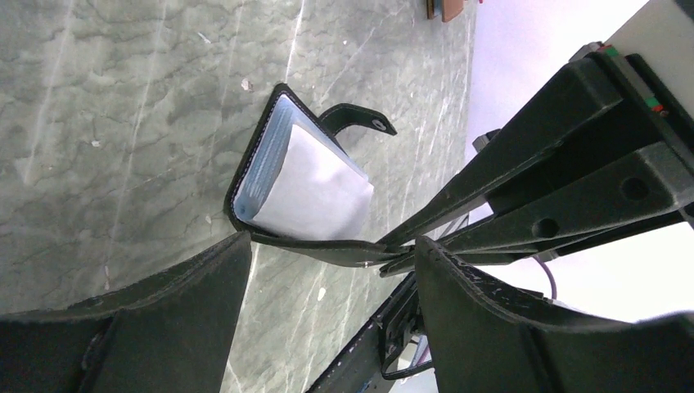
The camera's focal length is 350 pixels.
The estimated depth of the spot at (459, 130) from the camera is fifty-five centimetres.
The estimated depth of the spot at (209, 83) from the camera is sixteen centimetres.
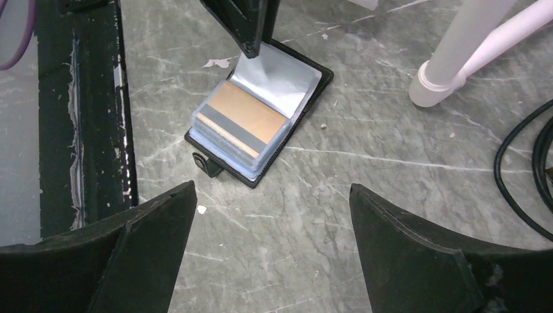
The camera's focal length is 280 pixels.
The estimated depth of the spot at (374, 135) from the camera is thirty centimetres.
The estimated depth of the spot at (114, 170) from the camera is thirty-three centimetres.
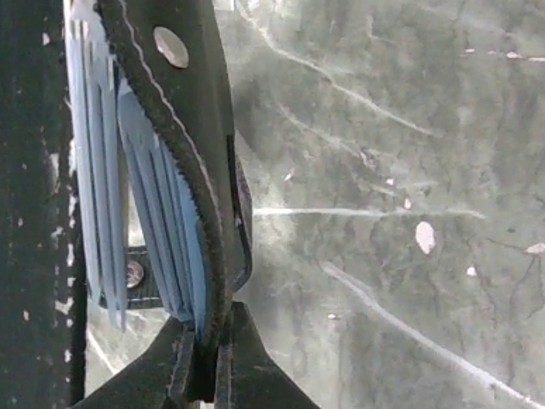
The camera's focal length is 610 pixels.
The estimated depth of the spot at (423, 294) from the camera is seventeen centimetres.
The estimated depth of the spot at (478, 358) from the camera is seventeen centimetres.
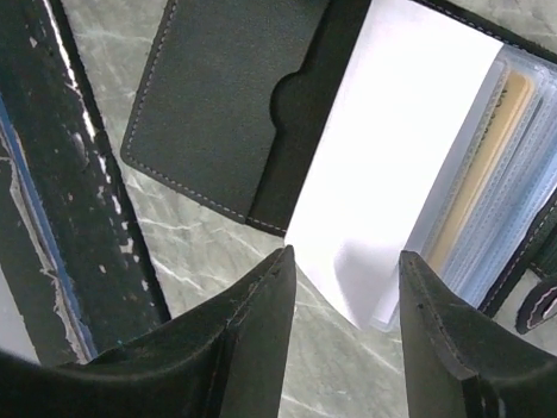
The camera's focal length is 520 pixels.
The estimated depth of the spot at (412, 244) from the camera is fifteen centimetres.
The estimated depth of the spot at (200, 238) from the camera is twenty-five centimetres.
